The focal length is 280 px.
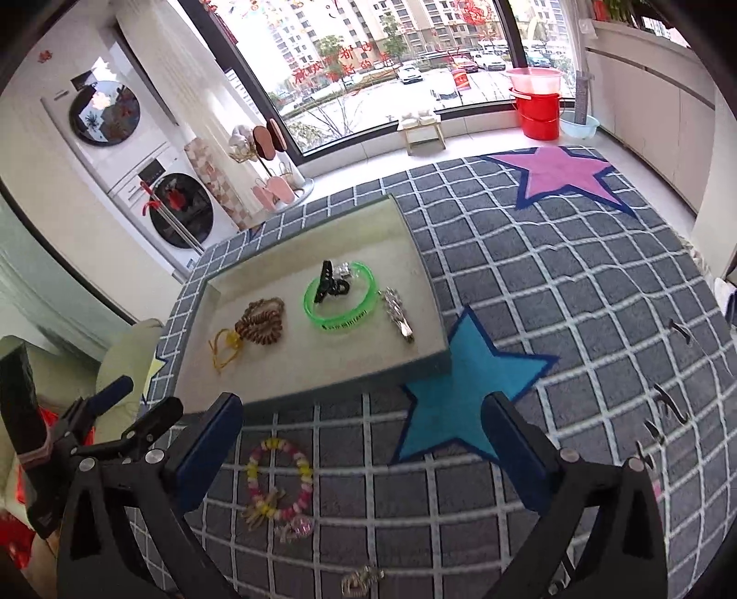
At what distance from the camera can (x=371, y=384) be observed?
198mm

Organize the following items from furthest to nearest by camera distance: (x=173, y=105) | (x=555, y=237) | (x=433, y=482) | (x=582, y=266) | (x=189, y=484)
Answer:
(x=173, y=105), (x=555, y=237), (x=582, y=266), (x=433, y=482), (x=189, y=484)

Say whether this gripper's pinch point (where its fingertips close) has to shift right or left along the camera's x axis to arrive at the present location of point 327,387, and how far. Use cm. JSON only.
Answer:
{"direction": "left", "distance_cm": 2.5}

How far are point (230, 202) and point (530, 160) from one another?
1906mm

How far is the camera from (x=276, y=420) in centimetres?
23.0

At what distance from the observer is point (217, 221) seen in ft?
5.377

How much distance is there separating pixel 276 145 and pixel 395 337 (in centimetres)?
173.5

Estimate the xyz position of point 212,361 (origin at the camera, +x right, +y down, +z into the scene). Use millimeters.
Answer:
(-180, 56, 308)

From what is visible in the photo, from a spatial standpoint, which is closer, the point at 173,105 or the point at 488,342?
the point at 488,342

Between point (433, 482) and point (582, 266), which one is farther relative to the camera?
point (582, 266)

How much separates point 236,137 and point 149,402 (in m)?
1.687

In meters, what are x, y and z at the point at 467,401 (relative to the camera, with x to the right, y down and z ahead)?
(0.074, 0.060, 0.181)

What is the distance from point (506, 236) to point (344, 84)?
1877mm

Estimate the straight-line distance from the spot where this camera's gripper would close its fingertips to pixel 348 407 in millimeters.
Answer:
93

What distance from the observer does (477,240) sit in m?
0.261

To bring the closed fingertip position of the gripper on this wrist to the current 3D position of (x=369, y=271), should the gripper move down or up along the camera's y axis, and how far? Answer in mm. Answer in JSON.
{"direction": "up", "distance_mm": 78}

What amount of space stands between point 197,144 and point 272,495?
1.973 metres

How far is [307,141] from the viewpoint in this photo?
178.2 cm

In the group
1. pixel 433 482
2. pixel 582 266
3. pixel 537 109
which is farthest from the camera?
pixel 537 109

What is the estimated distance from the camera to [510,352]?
0.188 meters

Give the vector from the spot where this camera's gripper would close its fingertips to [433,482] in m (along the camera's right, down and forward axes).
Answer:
(0.046, 0.073, 0.029)

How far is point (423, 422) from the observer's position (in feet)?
0.608

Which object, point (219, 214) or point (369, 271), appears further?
point (219, 214)

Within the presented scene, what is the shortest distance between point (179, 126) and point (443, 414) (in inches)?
90.29

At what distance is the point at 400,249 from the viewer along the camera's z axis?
29.1 cm

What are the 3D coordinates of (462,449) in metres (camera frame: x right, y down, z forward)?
(0.067, 0.089, 0.164)

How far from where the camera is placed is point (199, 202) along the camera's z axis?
1.488 meters
